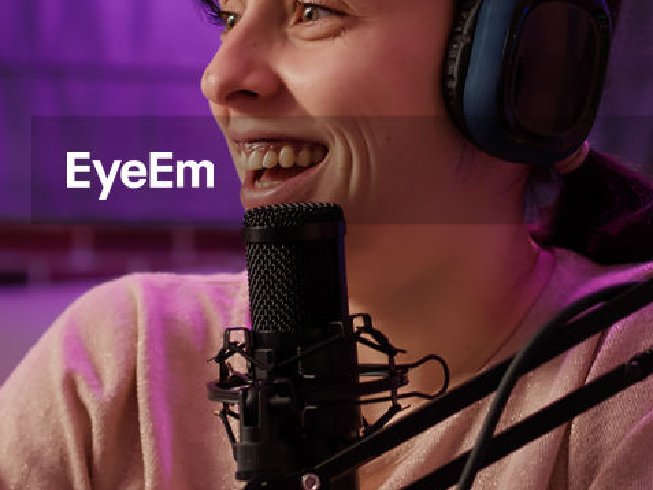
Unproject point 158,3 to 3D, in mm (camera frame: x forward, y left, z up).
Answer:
(3646, 417, 598)

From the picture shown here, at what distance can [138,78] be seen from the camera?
3474 millimetres

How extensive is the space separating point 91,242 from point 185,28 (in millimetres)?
636

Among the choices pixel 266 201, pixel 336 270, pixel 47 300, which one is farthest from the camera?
pixel 47 300

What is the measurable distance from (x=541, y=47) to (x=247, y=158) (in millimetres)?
177

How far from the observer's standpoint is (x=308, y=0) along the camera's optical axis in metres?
0.87

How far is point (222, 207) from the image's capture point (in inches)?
30.0

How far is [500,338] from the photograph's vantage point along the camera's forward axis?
101 centimetres

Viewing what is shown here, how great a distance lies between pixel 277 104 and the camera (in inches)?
33.7

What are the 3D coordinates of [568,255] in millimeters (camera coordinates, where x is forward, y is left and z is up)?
(1076, -175, -7)

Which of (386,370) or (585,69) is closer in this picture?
(386,370)

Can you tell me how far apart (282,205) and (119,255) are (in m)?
3.10

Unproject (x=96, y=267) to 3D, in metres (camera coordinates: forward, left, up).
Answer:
(3.76, 0.58, -0.06)

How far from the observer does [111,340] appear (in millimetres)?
1043

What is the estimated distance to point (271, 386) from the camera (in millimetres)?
660

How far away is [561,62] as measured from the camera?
0.84 metres

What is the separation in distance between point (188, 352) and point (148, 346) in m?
0.03

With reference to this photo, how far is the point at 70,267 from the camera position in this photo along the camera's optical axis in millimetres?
3760

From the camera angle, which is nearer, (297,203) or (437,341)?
(297,203)

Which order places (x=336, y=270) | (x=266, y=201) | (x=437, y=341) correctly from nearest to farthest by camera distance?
1. (x=336, y=270)
2. (x=266, y=201)
3. (x=437, y=341)

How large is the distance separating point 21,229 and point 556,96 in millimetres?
3073

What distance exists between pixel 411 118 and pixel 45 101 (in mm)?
2888

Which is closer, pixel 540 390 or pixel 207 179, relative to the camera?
pixel 207 179
